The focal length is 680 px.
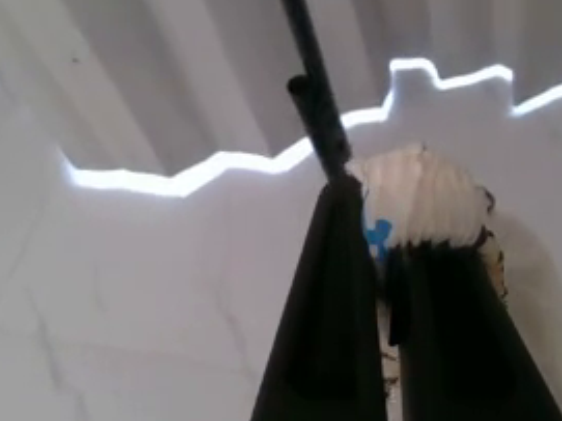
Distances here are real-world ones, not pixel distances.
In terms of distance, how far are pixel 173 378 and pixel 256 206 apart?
15.83 inches

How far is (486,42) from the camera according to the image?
4.721 feet

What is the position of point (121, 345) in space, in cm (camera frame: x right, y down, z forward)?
(-32.1, 27.6, 140.1)

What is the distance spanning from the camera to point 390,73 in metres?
1.563

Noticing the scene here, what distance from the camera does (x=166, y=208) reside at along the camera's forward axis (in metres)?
1.544

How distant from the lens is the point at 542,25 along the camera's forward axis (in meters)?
1.316

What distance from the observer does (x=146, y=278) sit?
146.7 cm

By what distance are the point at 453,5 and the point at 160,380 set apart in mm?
955

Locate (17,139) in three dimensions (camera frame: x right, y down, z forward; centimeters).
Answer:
(-66.2, -17.8, 174.8)

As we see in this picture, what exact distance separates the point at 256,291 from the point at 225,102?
452mm

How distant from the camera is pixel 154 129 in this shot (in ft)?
5.176

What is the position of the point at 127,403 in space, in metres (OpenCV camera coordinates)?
(-0.294, 0.375, 1.331)

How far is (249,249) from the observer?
4.728 feet

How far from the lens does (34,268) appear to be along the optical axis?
1.543 meters

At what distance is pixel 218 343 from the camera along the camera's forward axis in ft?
4.439

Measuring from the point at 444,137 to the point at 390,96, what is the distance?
17.5 cm

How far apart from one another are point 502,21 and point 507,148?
0.260m

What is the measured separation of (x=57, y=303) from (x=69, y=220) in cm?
20.7
